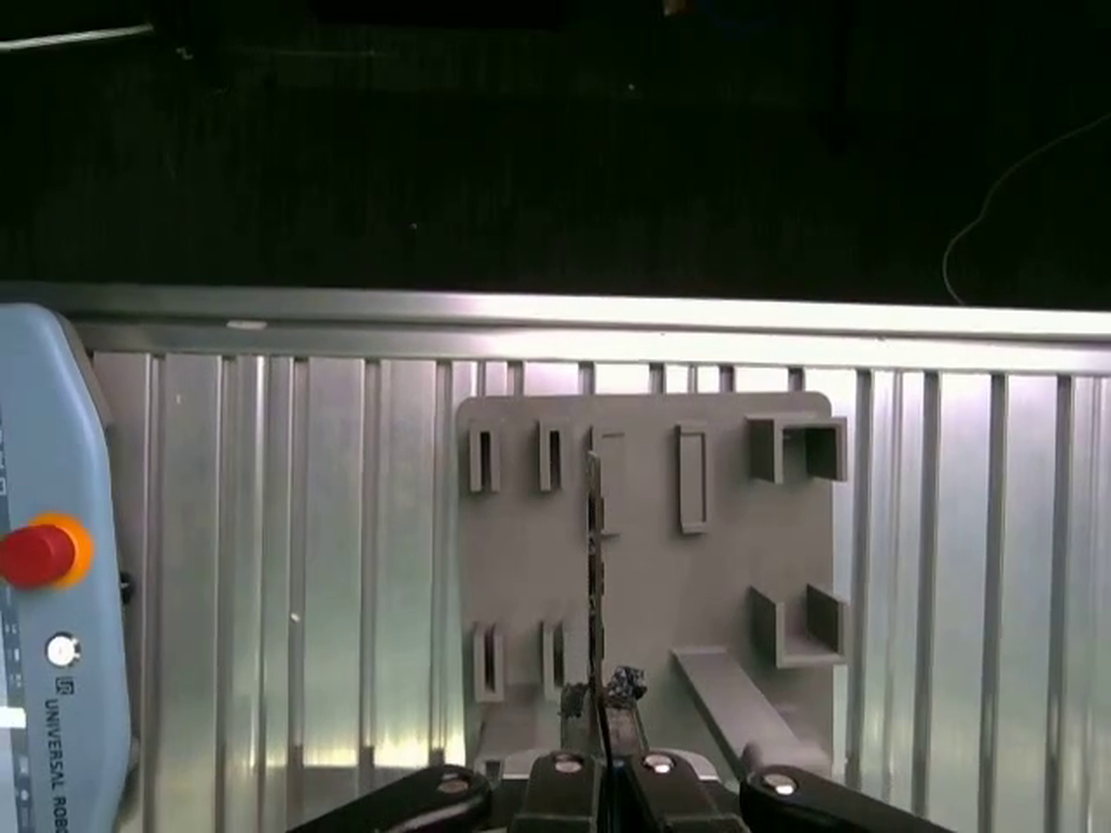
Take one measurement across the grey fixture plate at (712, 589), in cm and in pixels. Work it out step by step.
True size ≈ 20.2 cm
Opposite edges: (461, 589), (828, 582)
Apparent size = √((828 − 461)² + (589 − 582)²) = 367 px
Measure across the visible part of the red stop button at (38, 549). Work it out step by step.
True size ≈ 2.8 cm
Opposite edges: (38, 526), (38, 587)
Apparent size = 587 − 526 = 61 px
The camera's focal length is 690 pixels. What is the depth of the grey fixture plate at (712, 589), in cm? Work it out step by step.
Depth = focal length × true size / apparent size = 690 × 20.2 / 367 = 38.0 cm
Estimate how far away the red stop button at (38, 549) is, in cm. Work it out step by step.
Depth = focal length × true size / apparent size = 690 × 2.8 / 61 = 31.7 cm
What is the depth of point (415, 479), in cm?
38.0
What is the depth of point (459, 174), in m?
1.134
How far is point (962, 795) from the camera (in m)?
0.394
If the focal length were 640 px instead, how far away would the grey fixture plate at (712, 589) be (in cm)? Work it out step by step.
Depth = focal length × true size / apparent size = 640 × 20.2 / 367 = 35.2 cm
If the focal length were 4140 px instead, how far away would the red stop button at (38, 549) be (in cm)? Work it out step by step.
Depth = focal length × true size / apparent size = 4140 × 2.8 / 61 = 190.0 cm
